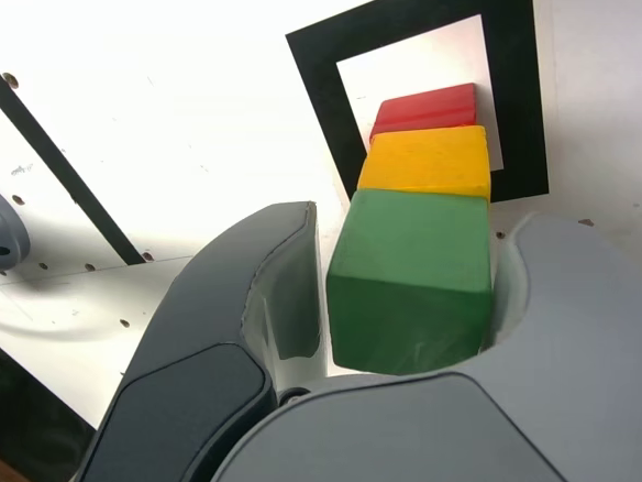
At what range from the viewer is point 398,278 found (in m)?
0.10

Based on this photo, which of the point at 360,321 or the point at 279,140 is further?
the point at 279,140

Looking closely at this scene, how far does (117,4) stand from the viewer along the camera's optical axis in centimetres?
20.0

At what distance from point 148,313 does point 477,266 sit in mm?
320

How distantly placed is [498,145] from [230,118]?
133mm

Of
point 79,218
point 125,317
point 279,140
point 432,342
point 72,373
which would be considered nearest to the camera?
point 432,342

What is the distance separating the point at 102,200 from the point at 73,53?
98 mm

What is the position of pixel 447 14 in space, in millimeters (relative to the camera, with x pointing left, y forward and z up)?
(-50, 171, 89)

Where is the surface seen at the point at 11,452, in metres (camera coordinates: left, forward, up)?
(0.478, 0.642, -0.327)

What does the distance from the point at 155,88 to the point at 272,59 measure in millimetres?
69

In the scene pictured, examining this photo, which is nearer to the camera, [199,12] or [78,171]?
[199,12]

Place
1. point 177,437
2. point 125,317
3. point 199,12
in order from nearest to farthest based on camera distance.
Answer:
point 177,437 → point 199,12 → point 125,317

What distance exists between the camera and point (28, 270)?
1.198 feet

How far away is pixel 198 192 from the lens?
0.26m

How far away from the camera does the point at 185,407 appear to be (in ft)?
0.21

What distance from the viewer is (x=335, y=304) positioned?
0.11 metres

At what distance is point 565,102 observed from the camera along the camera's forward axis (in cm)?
18.1

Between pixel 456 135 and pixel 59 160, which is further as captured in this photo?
pixel 59 160

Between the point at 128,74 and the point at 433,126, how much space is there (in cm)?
16.1

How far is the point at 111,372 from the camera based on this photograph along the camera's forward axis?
1.481ft

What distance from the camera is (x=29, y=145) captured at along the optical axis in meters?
0.27

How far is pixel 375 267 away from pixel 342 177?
12.9cm

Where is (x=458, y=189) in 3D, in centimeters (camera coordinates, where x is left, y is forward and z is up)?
(-4.1, 12.8, 1.5)
